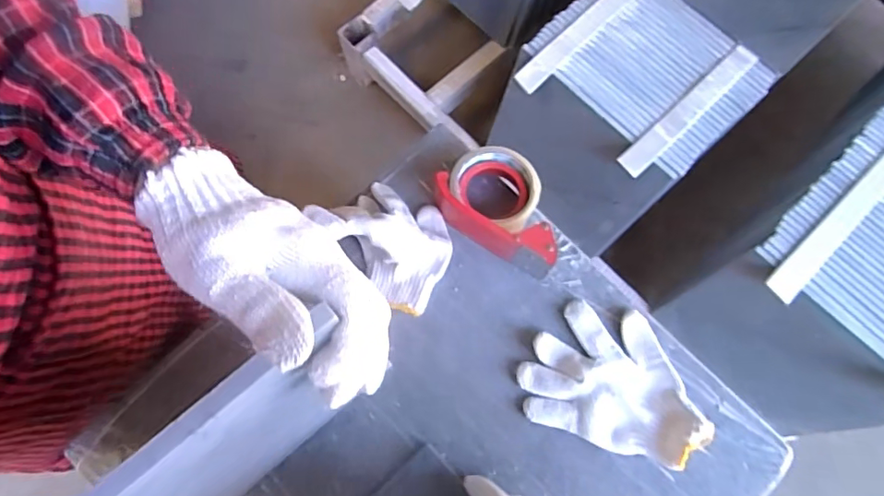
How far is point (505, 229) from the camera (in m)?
0.525
